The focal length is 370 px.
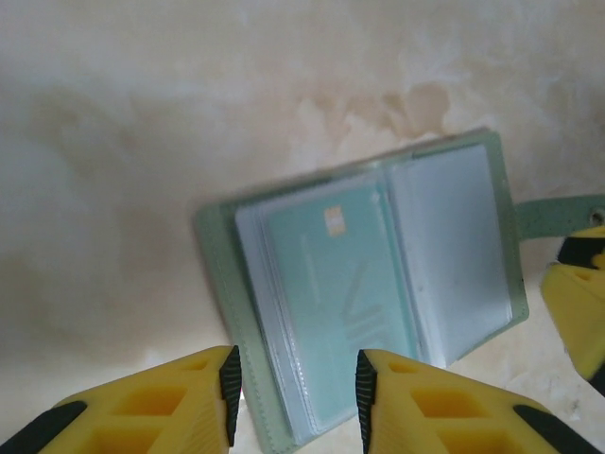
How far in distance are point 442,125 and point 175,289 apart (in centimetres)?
14.5

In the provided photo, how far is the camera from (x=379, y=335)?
0.520 feet

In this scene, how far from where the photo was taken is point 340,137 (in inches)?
6.24

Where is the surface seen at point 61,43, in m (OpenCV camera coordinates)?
(-0.074, -0.059, 0.117)

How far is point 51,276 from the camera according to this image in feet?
0.383

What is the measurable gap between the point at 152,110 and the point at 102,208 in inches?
1.48

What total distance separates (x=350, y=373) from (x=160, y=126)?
12.1 cm

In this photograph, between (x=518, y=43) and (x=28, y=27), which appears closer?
(x=28, y=27)

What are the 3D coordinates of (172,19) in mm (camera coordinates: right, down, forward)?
(-44, -74, 130)

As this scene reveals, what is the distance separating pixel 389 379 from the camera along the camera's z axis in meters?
0.073

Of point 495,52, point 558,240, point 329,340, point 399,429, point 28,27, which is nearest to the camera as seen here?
point 399,429

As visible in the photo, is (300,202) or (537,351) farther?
(537,351)

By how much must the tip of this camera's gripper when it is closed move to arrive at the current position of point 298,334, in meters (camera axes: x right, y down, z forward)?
(0.000, 0.006, 0.050)

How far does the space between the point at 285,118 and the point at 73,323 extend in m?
0.105

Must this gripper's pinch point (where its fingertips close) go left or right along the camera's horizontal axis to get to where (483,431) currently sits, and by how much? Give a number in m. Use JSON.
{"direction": "right", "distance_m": 0.029}

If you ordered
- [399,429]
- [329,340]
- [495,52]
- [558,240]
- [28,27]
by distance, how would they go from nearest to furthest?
[399,429], [28,27], [329,340], [495,52], [558,240]

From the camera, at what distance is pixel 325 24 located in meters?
0.155

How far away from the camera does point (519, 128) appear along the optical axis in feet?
0.674

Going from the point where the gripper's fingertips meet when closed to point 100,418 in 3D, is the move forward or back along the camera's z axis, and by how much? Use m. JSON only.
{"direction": "back", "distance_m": 0.034}

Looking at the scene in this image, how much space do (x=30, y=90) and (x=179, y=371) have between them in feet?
0.327

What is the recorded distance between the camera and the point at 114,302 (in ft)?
0.408

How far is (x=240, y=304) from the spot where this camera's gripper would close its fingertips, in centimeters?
5.3

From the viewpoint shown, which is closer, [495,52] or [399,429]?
[399,429]

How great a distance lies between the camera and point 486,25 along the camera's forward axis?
0.634 ft

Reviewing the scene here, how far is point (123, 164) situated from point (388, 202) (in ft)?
0.342

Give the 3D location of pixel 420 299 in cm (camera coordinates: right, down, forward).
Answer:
(5.6, 3.1, 16.7)

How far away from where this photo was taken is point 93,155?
0.396 ft
